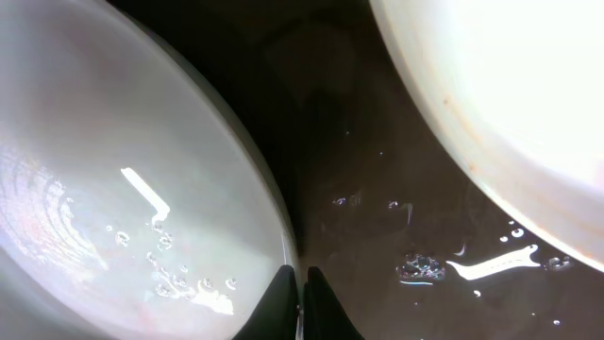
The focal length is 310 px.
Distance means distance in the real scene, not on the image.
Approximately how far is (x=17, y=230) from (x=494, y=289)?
0.187m

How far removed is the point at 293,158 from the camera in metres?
0.093

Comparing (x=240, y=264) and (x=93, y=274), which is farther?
(x=93, y=274)

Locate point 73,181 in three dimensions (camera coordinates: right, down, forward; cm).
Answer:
(-8.5, 0.5, 11.4)

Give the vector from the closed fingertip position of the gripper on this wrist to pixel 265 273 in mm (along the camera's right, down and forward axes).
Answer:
(-12, 2, 14)

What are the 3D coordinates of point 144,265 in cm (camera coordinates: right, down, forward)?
(-6.1, 3.8, 12.0)

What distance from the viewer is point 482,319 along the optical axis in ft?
0.328

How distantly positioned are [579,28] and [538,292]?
7.3 cm

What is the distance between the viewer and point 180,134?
0.094 m

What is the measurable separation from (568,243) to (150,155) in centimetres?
12.5

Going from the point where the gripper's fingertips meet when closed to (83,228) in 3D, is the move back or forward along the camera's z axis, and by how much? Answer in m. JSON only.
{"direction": "forward", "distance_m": 0.027}

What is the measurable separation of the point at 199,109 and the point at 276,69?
26mm

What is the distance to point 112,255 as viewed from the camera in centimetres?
12.3

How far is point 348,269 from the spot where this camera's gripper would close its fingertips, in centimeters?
2.0

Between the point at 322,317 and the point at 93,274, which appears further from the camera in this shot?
the point at 93,274

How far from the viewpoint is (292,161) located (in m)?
0.093

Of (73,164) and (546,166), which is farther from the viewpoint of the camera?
(73,164)

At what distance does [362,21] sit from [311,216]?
0.191 feet

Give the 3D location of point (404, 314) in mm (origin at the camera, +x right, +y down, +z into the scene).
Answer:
(37, 51, 107)

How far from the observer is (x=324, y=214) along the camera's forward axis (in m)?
0.098

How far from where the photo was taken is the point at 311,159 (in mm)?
91

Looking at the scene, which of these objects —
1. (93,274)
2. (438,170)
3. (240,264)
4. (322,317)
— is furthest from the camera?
(93,274)

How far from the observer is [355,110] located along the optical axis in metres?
0.082

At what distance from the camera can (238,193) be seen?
0.323 ft

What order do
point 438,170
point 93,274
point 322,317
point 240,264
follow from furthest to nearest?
point 93,274 > point 240,264 > point 438,170 > point 322,317

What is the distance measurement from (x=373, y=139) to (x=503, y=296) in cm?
6.5

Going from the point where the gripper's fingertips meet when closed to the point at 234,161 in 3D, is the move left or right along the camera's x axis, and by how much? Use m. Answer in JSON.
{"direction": "left", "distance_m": 0.020}
